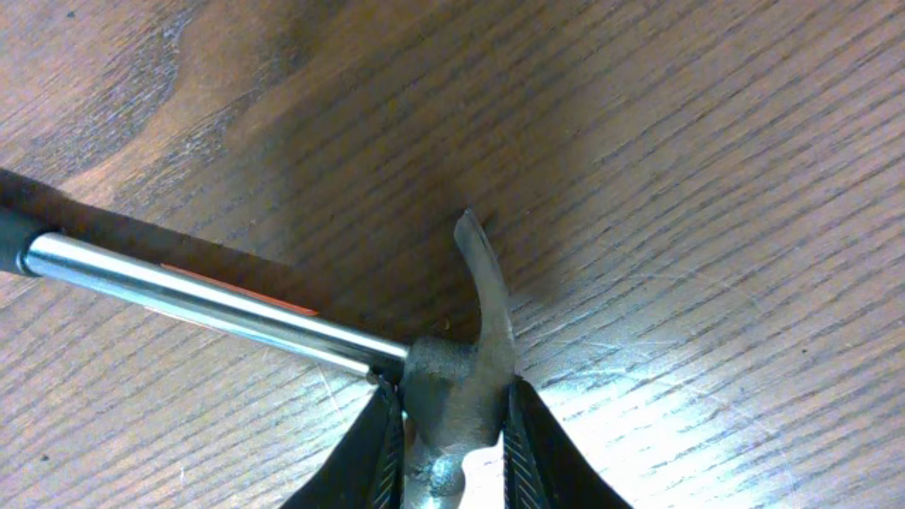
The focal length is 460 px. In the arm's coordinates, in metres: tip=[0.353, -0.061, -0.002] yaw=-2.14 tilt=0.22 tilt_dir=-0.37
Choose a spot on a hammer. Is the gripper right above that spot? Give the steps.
Hammer: at (492, 340)
Where the gripper would land: (447, 420)
Gap right in the picture ≈ 0.009 m
Gap up in the picture ≈ 0.016 m
Picture right, in the arm's axes = (cos(yaw), sin(yaw)) = (cos(-2.14), sin(-2.14)) = (-0.539, -0.842)
Picture up, in the arm's axes = (-sin(yaw), cos(yaw)) = (0.842, -0.539)
Move = gap right × picture right + gap up × picture up = 0.009 × (-0.539, -0.842) + 0.016 × (0.842, -0.539) = (0.009, -0.016) m
Goal = tip + move = (0.353, -0.061) + (0.009, -0.016) = (0.362, -0.077) m
Distance to move = √(0.009² + (-0.016)²) = 0.018 m
Lined up (within 0.02 m)? 0.018 < 0.02, so yes
